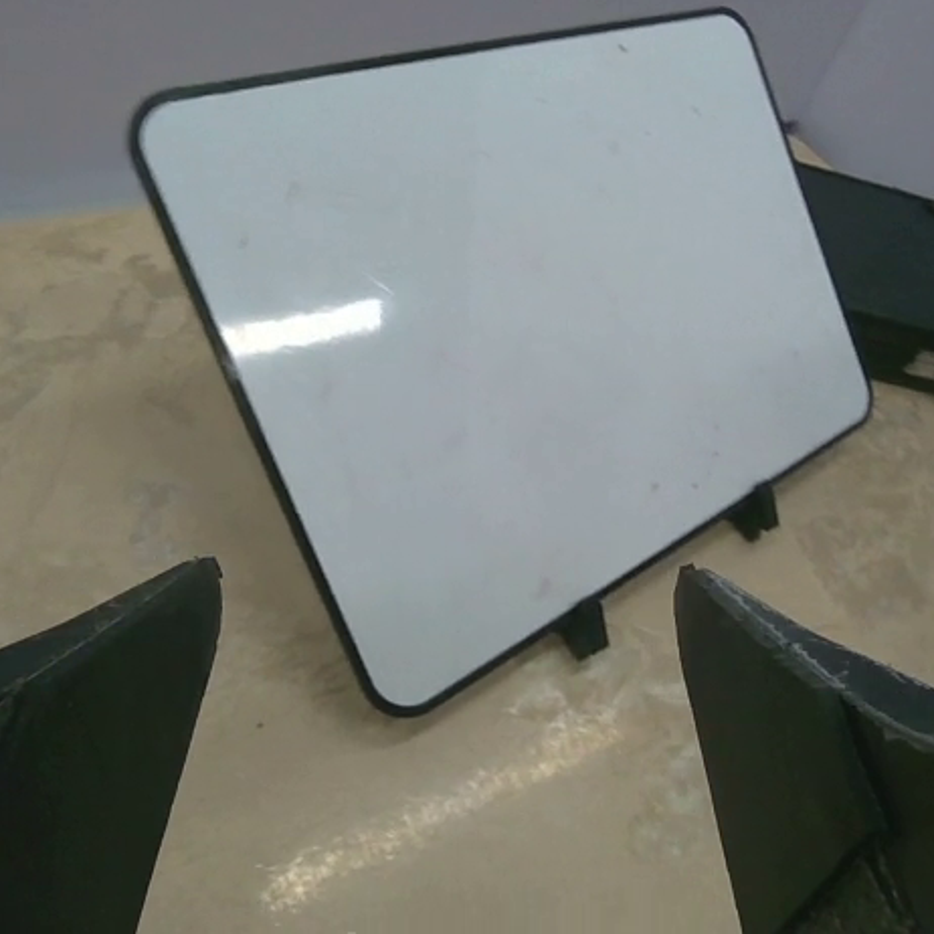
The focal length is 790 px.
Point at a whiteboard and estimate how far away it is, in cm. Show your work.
Position in the image: (510, 282)
Opposite edges: (422, 55), (644, 562)
Apparent size = √((644 − 422)² + (562 − 55)²) = 553 px
Actual size ≈ 29.1 cm
Depth = focal length × actual size ÷ apparent size = 790 × 29.1 ÷ 553 = 41.6 cm
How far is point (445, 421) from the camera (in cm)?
38.6
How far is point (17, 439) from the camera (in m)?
0.429
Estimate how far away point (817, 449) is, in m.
0.522
